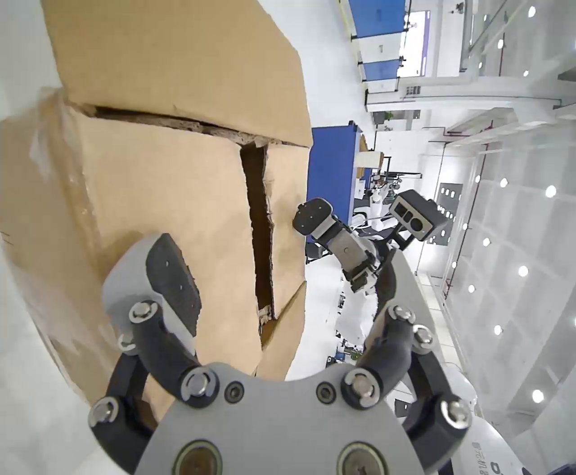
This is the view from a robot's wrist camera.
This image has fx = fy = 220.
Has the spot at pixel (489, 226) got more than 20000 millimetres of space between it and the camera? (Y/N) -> N
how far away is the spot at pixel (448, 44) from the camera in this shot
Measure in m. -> The spot at pixel (448, 44) sits about 4.972 metres away.
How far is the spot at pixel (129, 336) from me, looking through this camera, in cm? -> I'd say 6.9 centimetres.
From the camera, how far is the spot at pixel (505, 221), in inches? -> Roughly 263.4 inches from the viewpoint.
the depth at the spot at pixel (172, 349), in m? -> Around 0.064 metres.
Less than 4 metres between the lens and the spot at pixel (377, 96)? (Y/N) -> N
